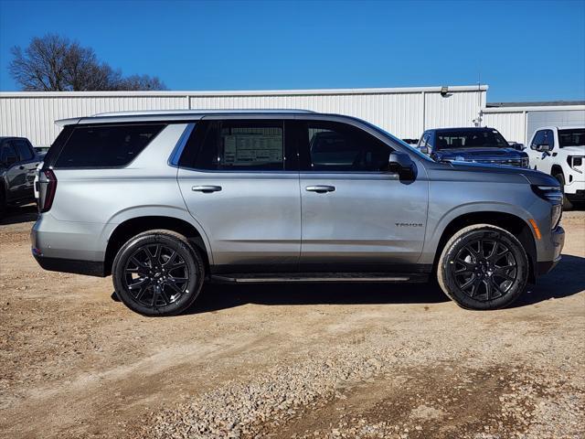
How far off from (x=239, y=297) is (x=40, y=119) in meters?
24.5

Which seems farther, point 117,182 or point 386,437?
point 117,182

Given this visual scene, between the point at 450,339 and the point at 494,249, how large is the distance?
1.18 m

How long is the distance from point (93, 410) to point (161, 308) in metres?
1.90

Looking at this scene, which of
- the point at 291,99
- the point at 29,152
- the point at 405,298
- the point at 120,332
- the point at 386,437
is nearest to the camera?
the point at 386,437

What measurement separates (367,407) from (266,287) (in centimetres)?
316

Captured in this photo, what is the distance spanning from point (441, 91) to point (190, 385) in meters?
24.4

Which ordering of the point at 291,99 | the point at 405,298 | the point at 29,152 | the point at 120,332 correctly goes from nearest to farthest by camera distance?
1. the point at 120,332
2. the point at 405,298
3. the point at 29,152
4. the point at 291,99

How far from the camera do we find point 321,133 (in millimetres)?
5445

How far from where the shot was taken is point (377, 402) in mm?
3498

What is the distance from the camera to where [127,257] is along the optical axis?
523cm

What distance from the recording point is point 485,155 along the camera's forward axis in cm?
1188

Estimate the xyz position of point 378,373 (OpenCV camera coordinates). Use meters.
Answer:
(0.60, 1.06, 3.95)

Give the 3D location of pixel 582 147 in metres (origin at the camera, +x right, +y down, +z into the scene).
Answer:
(6.68, -1.65, 13.18)

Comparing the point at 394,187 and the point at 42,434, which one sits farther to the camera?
the point at 394,187

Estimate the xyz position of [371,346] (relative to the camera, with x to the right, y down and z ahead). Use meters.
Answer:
(0.62, 1.00, 4.51)

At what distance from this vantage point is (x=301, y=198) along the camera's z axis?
523 cm

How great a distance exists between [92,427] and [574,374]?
312cm

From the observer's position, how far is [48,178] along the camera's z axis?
5.28 meters

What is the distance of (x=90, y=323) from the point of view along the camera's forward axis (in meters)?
5.23

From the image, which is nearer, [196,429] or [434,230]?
[196,429]

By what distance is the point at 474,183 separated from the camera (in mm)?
5348

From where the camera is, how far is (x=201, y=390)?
12.2 ft
